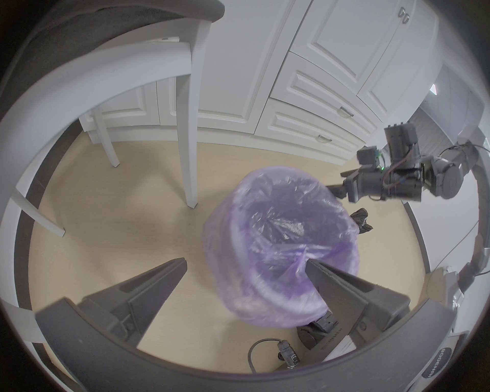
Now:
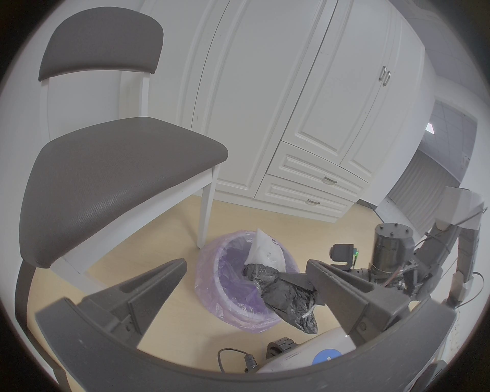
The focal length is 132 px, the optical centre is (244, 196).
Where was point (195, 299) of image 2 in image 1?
[198, 279]
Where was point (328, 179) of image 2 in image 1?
[344, 110]
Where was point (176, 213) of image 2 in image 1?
[154, 167]
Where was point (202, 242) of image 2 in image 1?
[193, 199]
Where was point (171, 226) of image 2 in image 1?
[149, 185]
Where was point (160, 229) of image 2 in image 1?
[135, 193]
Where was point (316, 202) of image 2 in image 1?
[328, 139]
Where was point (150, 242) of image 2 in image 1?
[124, 213]
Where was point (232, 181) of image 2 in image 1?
[223, 112]
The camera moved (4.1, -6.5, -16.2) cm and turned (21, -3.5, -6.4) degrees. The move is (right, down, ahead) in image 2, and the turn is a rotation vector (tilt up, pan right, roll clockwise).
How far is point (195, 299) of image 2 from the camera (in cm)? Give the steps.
In image 1: (198, 279)
Lens distortion: too large to triangulate
Depth ≈ 36.9 cm
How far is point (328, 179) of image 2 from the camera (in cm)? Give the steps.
In image 1: (344, 110)
Lens distortion: too large to triangulate
Depth ≈ 69.6 cm
